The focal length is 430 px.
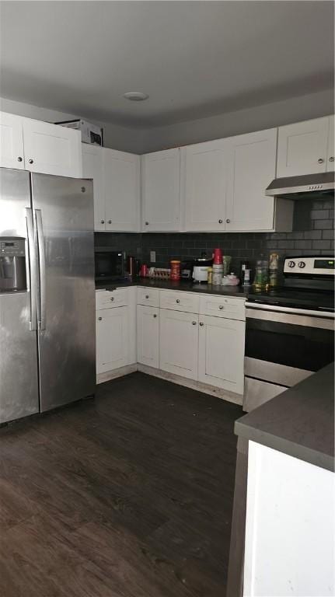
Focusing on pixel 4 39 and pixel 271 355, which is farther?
pixel 271 355

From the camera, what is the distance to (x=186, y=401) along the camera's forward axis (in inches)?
140

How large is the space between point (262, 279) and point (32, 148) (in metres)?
2.14

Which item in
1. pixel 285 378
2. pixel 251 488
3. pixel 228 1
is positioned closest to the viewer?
pixel 251 488

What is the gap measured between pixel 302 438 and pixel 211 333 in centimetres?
261

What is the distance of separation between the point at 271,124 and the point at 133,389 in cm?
266

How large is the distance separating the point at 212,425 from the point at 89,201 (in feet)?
6.40

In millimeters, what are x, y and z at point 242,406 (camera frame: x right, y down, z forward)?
(603, 870, 3455)

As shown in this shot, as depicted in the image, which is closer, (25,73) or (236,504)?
(236,504)

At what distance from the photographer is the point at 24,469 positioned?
251cm

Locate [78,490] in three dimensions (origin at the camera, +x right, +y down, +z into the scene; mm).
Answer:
(-479, 1040, 2311)

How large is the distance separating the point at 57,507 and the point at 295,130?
9.68 ft

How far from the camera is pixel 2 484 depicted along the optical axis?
2354 millimetres

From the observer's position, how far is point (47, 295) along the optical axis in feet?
10.4

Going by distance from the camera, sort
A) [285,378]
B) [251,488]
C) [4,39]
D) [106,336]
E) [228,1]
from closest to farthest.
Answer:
1. [251,488]
2. [228,1]
3. [4,39]
4. [285,378]
5. [106,336]

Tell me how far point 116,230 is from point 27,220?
1321mm

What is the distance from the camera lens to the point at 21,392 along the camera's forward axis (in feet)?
10.2

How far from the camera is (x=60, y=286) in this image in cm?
326

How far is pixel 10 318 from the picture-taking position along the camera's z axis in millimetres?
3006

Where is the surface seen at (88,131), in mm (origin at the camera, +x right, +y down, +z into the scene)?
(-724, -1522, 3902)

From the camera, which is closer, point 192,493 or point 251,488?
point 251,488

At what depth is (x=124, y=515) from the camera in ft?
6.95

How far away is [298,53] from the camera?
2748 millimetres
